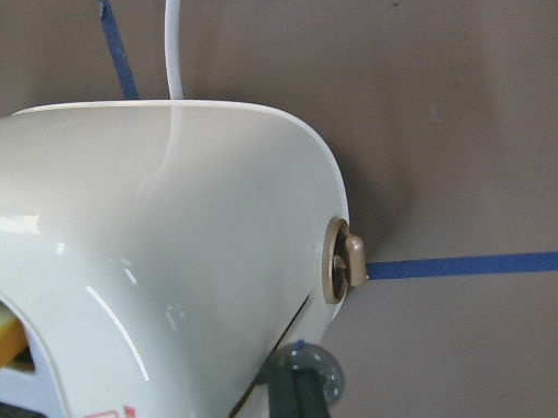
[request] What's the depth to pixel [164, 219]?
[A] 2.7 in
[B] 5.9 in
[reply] B
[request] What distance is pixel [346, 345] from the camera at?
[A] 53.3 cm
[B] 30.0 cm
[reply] B
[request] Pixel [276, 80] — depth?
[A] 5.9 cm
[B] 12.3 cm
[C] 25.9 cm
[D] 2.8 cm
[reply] C
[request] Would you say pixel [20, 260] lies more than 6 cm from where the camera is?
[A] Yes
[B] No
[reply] A
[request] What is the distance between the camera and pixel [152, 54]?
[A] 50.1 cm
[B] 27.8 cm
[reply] B
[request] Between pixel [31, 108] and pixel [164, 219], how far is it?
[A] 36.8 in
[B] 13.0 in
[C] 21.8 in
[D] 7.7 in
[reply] D
